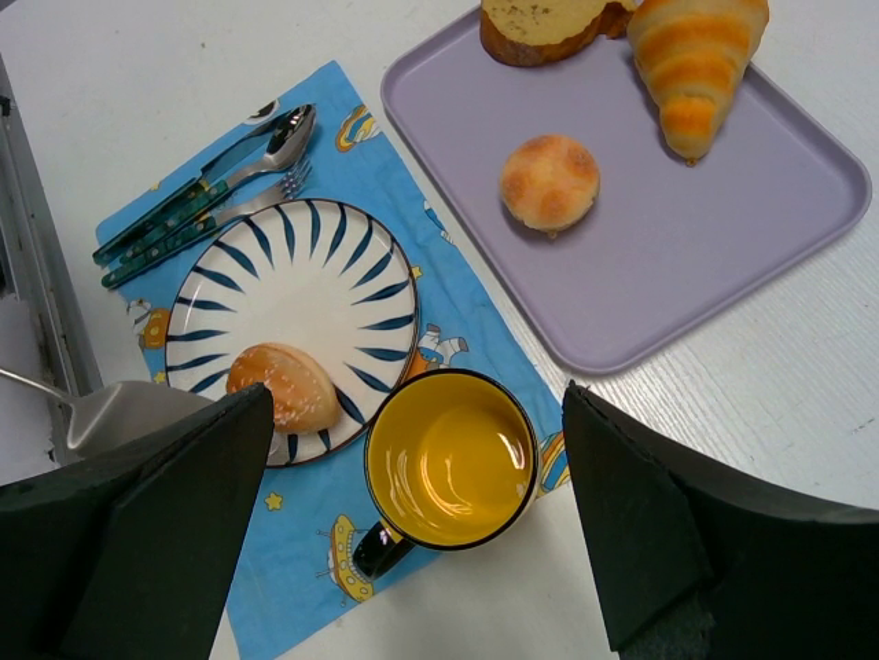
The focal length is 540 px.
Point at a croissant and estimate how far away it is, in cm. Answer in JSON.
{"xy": [694, 62], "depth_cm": 33.8}
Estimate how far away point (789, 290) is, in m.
0.327
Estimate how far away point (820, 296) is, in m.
0.321
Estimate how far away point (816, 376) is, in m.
0.310
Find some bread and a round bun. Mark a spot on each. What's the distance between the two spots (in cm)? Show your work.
Bread: pixel (282, 387), depth ≈ 34.2 cm
Round bun: pixel (550, 183), depth ≈ 34.5 cm
Difference in the image plane ≈ 21.5 cm
Depth difference = 34.5 - 34.2 = 0.3 cm
Total distance = sqrt(difference in the image plane^2 + depth difference^2) = sqrt(21.5^2 + 0.3^2) = 21.5 cm
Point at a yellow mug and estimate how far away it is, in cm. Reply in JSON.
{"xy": [449, 461], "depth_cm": 33.5}
